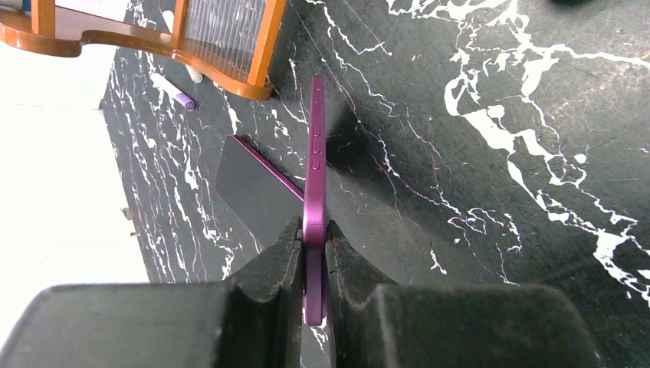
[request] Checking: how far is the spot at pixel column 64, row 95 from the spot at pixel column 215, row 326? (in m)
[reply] About 0.821 m.
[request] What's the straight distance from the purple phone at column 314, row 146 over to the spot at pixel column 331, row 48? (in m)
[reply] About 0.130 m.
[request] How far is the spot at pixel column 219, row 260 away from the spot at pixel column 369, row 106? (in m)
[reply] About 0.263 m.
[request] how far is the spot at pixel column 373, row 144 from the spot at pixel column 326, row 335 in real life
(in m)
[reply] About 0.161 m.
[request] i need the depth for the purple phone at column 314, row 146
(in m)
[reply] About 0.145 m.
